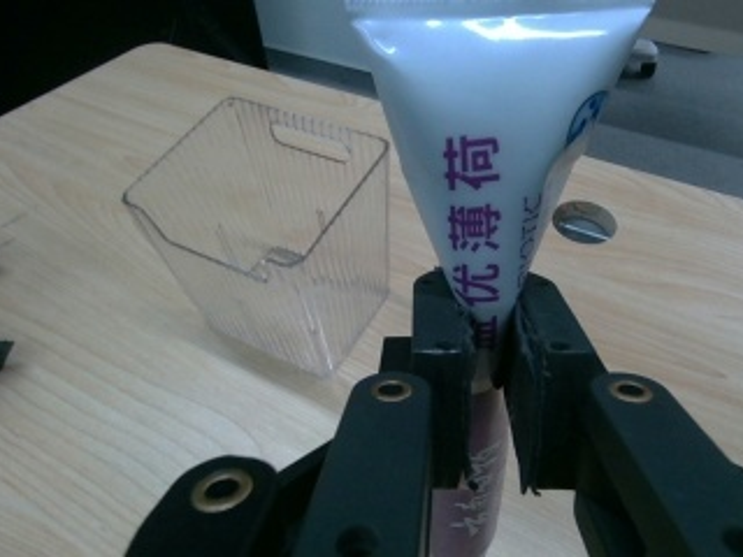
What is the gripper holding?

A white and purple tube

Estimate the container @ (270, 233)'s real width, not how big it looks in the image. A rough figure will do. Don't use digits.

Fourteen centimetres.

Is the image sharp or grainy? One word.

Grainy

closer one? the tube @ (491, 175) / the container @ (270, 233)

The tube.

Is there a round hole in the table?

Yes, on the right side

